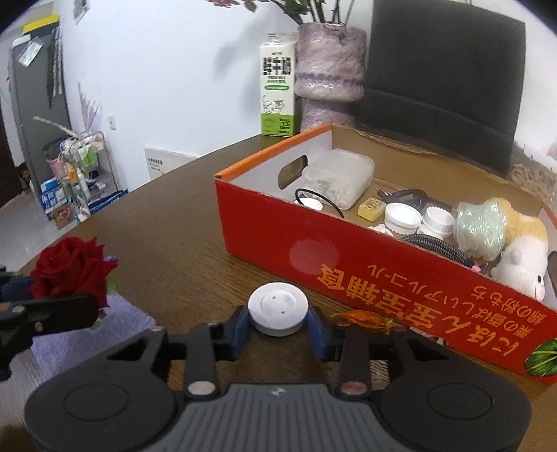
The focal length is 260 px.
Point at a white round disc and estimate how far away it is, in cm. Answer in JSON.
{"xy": [278, 307], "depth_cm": 15.0}
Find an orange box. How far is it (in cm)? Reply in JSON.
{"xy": [314, 250], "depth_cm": 16.1}
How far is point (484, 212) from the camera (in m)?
0.188
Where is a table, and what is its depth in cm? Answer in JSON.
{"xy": [180, 215], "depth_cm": 27.5}
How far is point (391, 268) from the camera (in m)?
0.135
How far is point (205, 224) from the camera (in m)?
0.260
